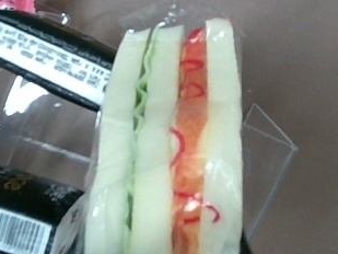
[request] Distance from camera to the sandwich @ <167, 153>: does it exceed 70 millimetres? Yes or no?
[reply] yes
[request] Pixel <192, 234> is it farther from camera than pixel <247, 13>? Yes or no?
[reply] no
[request] Is pixel <170, 3> farther from the camera than pixel <11, 176>, or is it the other way around? Use a full sentence.
[reply] Between pixel <170, 3> and pixel <11, 176>, the more distant from the lens is pixel <170, 3>.
[request] How far away from the viewer does pixel <200, 180> sit (millimeters)? Roughly is fine. Use a full sentence.
[reply] The z-distance from the camera to pixel <200, 180> is 127 millimetres.
[request] Could you estimate how far pixel <251, 231> is from the camera (millimeters)? Roughly is fine. Use a full sentence.
[reply] Pixel <251, 231> lies at roughly 352 millimetres from the camera.
[request] How far from the camera would you say pixel <329, 141> is (millimeters)? Roughly is fine. Use a full sentence.
[reply] As far as I can tell, pixel <329, 141> is 333 millimetres from the camera.
